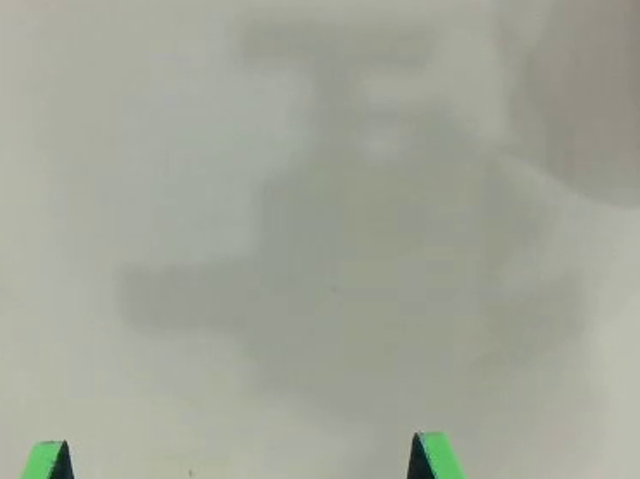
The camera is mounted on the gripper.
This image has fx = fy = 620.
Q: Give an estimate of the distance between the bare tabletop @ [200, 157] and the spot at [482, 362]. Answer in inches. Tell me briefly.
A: The 3D distance between the bare tabletop @ [200, 157] and the spot at [482, 362] comes to 6.6 inches.
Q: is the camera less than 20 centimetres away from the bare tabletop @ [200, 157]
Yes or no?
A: No.
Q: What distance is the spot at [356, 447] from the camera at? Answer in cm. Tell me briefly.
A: The z-distance from the camera to the spot at [356, 447] is 30.7 centimetres.
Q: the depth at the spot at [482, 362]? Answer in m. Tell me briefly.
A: The camera is separated from the spot at [482, 362] by 0.302 metres.
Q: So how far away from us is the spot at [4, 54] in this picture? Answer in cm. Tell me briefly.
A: From where the picture was taken, the spot at [4, 54] is about 24.2 centimetres away.
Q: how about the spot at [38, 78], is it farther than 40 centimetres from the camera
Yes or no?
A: No.
